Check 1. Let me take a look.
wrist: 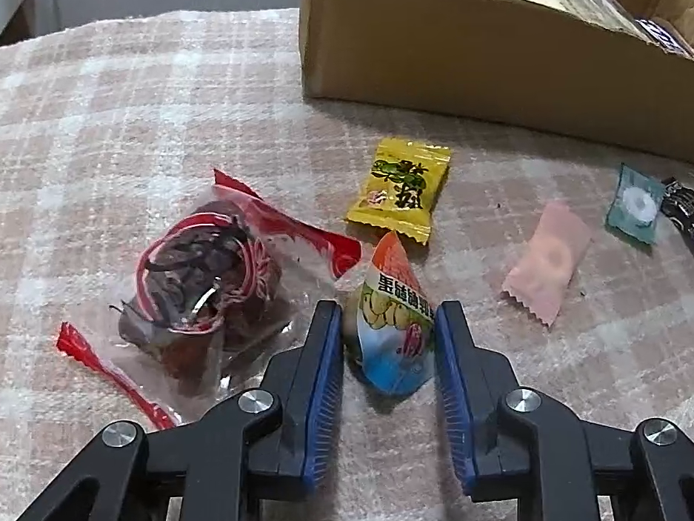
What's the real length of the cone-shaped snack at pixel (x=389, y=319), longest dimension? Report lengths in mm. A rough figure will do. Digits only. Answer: 44
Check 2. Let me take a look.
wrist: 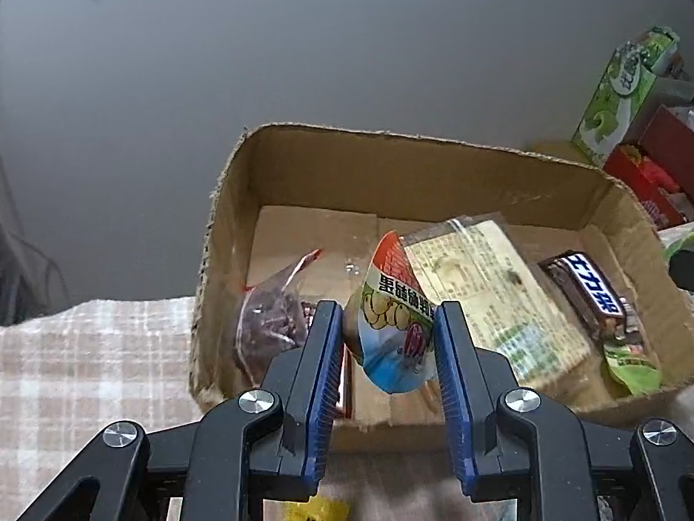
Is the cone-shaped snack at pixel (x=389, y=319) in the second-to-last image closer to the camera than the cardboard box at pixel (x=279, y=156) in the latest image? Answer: yes
